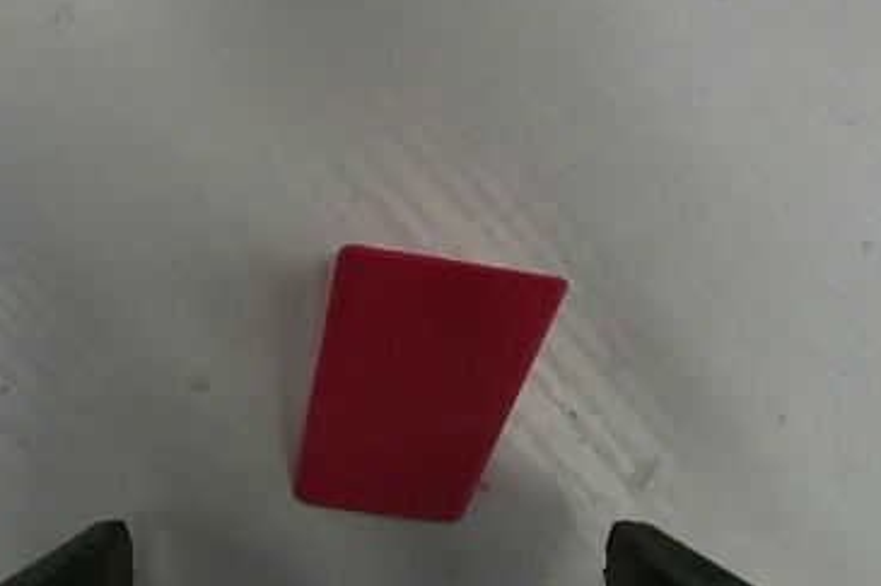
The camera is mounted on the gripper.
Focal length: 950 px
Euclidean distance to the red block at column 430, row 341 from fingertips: 1.3 in
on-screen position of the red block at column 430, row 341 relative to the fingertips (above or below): above
